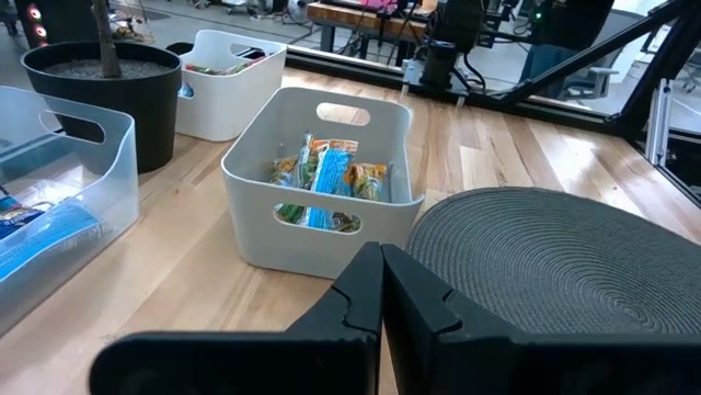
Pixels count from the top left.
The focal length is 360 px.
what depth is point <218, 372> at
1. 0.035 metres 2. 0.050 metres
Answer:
1. 0.035 metres
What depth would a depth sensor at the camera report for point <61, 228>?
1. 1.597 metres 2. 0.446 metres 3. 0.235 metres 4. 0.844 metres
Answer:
3. 0.235 metres
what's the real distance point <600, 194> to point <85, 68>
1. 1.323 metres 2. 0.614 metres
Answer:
2. 0.614 metres
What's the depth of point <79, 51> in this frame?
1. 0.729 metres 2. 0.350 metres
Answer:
2. 0.350 metres
